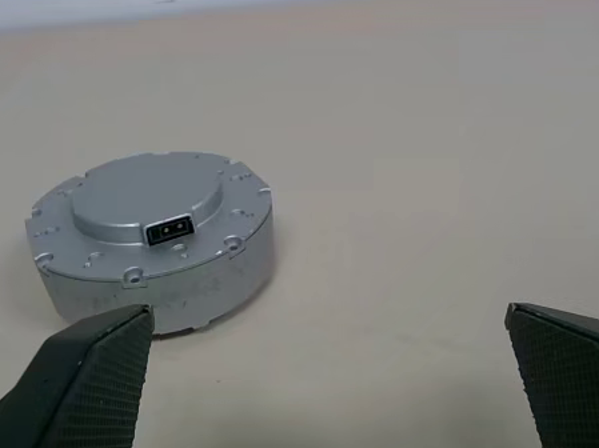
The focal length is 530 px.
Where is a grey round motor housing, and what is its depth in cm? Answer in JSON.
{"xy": [168, 232], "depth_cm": 17.7}
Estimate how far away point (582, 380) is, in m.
0.077
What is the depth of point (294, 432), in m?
0.147
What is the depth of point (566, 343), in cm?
8.1
